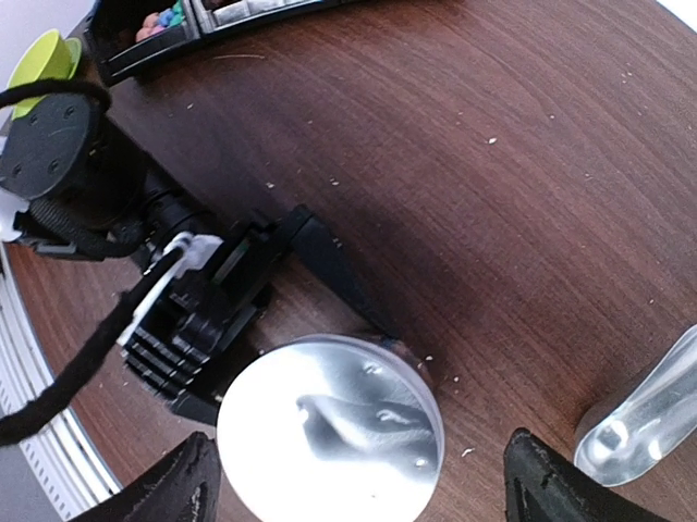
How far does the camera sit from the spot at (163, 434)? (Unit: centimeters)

That's 24.0 cm.

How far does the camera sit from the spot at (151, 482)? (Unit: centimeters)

That's 6.2 cm.

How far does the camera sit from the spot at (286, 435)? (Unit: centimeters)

That's 12.2 cm.

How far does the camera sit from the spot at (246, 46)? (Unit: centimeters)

That's 28.8 cm.

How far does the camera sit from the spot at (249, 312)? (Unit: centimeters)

That's 22.3 cm.

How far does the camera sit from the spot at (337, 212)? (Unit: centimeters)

That's 24.5 cm.

